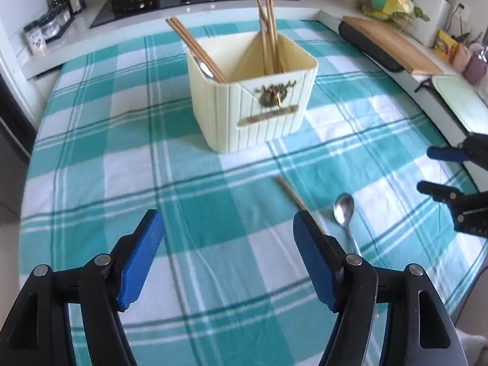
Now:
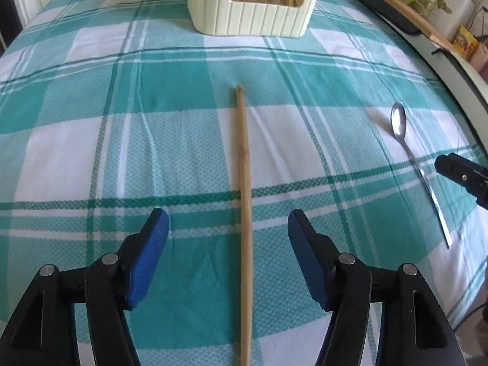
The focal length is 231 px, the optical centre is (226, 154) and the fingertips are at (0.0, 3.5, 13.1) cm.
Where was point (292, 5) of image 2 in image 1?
[289, 113]
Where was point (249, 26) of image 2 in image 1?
[255, 139]
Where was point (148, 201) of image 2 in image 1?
[221, 309]
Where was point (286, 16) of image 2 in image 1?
[284, 122]
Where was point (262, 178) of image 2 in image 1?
[286, 280]
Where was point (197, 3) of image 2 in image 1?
[208, 128]
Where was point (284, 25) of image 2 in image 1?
[283, 128]
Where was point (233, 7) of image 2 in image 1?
[240, 132]
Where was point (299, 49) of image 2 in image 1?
[298, 148]
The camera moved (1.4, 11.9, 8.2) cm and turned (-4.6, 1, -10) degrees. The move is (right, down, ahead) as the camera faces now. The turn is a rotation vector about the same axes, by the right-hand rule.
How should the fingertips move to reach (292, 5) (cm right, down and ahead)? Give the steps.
Same point in image 1: (289, 113)
Lens distortion: too large to triangulate
Depth by eye ~ 23.9 cm
Right of the camera ~ 8.3 cm
Down from the camera ~ -18.7 cm
Offset = (right, down, depth) - fingertips = (8.3, -18.7, 23.9) - (0.0, 3.5, 13.1) = (8.3, -22.2, 10.8) cm
Between the fingers? no
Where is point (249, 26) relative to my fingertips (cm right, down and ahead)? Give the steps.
Same point in image 1: (255, 139)
Lens distortion: too large to triangulate
Depth by eye ~ 25.7 cm
Right of the camera ~ 2.9 cm
Down from the camera ~ -16.0 cm
Offset = (right, down, depth) - fingertips = (2.9, -16.0, 25.7) - (0.0, 3.5, 13.1) = (2.9, -19.5, 12.6) cm
Between the fingers? no
